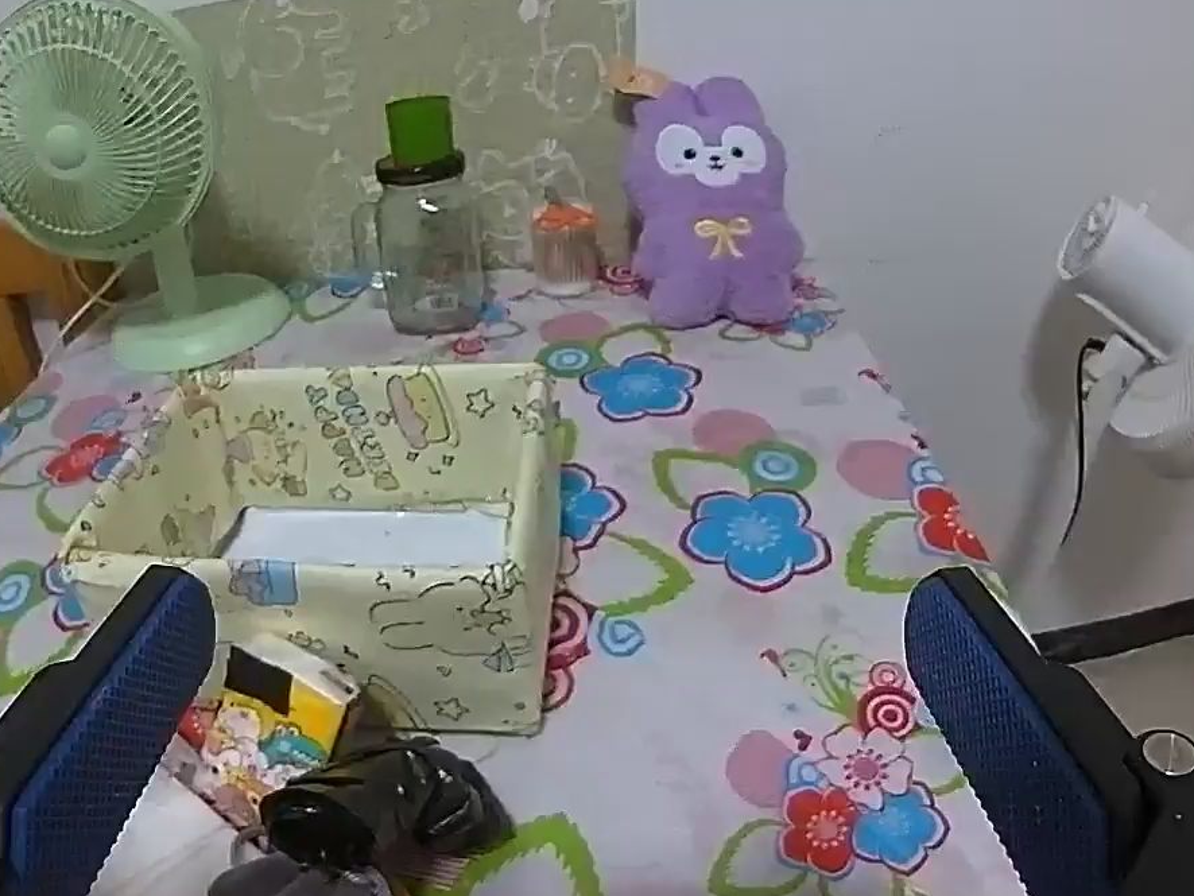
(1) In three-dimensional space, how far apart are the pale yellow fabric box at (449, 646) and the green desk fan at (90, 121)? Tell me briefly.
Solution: Straight line: 45.0cm.
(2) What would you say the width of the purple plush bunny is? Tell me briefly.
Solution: Around 11.9cm across.
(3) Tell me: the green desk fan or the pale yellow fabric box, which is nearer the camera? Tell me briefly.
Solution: Pretty sure it's the pale yellow fabric box.
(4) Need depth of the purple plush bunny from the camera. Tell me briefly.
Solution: 65.4cm.
